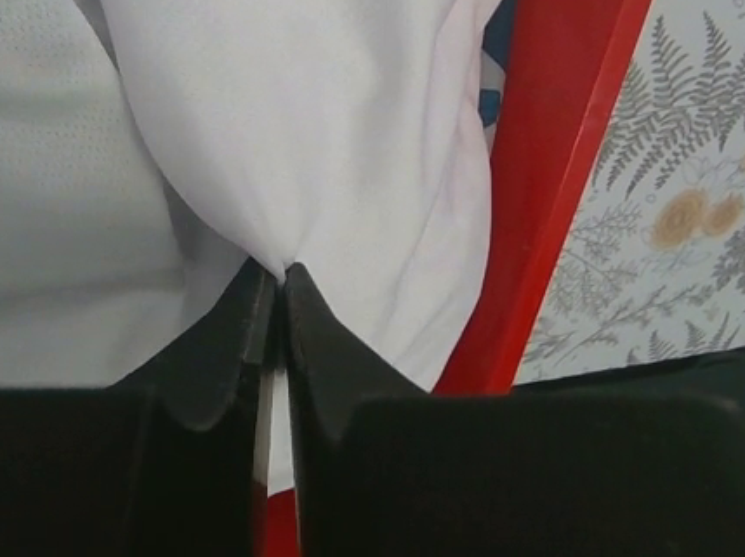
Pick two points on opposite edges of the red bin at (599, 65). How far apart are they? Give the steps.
True size ≈ 3.5 cm
Edges: (512, 54), (617, 92)
Apparent size = √((617 - 512)² + (92 - 54)²) = 112 px
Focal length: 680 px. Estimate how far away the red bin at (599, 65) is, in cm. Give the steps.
Distance from the camera = focal length · true size / apparent size = 680 · 3.5 / 112 = 21.2 cm
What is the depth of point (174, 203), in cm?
14.5
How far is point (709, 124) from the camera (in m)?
0.365
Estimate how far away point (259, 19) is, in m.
0.140
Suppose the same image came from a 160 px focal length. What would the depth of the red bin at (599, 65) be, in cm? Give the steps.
Distance from the camera = focal length · true size / apparent size = 160 · 3.5 / 112 = 5.0 cm
